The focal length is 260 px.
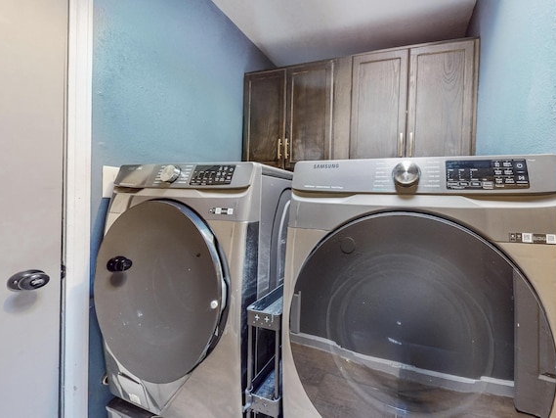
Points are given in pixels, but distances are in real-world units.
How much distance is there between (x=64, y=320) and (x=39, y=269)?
234mm

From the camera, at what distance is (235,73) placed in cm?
206

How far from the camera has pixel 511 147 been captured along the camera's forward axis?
107cm

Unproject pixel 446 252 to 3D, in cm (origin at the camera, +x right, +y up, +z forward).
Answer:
(40, -10, 61)

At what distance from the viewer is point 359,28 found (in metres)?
1.90

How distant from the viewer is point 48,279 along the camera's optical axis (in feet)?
3.26

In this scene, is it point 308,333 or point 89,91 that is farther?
point 89,91

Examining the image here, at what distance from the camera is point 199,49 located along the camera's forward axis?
5.61ft

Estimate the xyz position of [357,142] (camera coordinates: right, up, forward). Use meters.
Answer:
(0.56, 0.47, 1.86)

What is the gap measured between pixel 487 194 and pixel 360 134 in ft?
4.37

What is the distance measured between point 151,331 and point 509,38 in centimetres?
188

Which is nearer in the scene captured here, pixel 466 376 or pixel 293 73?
pixel 466 376

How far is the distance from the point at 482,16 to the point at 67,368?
2.72 meters

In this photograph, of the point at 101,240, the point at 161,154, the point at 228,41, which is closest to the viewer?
the point at 101,240

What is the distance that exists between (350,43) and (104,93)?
1795 mm

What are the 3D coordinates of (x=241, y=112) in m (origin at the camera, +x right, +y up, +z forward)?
(-0.29, 0.78, 2.16)

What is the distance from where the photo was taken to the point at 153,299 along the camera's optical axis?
3.22 ft

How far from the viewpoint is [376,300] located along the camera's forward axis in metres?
0.68

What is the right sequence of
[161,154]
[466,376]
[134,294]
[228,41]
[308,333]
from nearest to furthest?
[466,376], [308,333], [134,294], [161,154], [228,41]

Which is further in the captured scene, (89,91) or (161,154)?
(161,154)

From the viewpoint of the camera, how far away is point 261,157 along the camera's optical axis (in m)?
2.14

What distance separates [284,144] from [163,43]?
99 centimetres

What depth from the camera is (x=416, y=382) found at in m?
0.64
